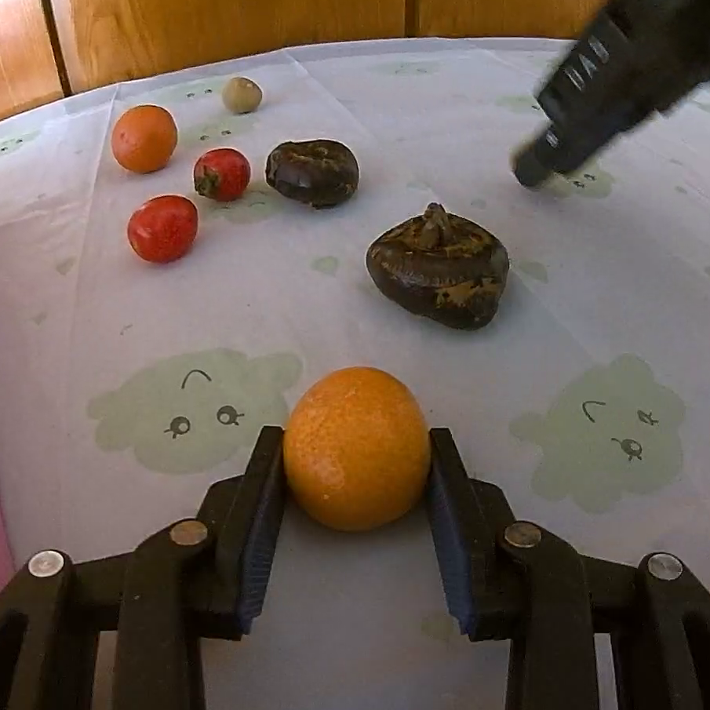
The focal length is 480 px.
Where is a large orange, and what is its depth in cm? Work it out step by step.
Location: (355, 435)
Opposite edges: (283, 449), (429, 449)
Size in pixels = 429 - 283 = 146 px
Real size ≈ 3.2 cm
Depth = focal length * real size / size in pixels = 480 * 3.2 / 146 = 10.5 cm
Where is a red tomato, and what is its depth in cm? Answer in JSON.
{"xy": [163, 223], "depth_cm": 17.6}
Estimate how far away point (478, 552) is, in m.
0.07
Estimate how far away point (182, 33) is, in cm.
40.0
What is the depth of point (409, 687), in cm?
7.9
